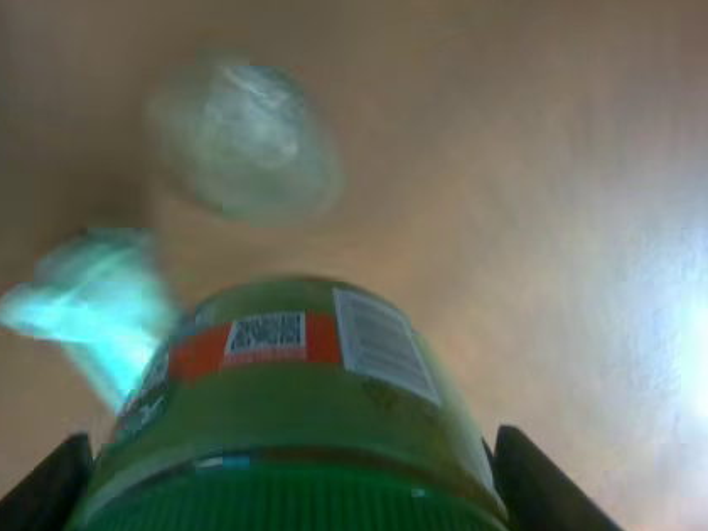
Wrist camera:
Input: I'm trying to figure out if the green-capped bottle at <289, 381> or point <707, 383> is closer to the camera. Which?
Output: Going with the green-capped bottle at <289, 381>.
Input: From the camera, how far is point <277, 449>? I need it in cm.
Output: Looks like 6.2 centimetres.
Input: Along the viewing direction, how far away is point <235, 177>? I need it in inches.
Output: Looks like 11.9 inches.
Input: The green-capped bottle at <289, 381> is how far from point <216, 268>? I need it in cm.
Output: Around 25.0 centimetres.
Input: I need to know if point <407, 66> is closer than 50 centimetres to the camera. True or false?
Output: True.
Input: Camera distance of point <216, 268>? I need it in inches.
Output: It's 12.2 inches away.
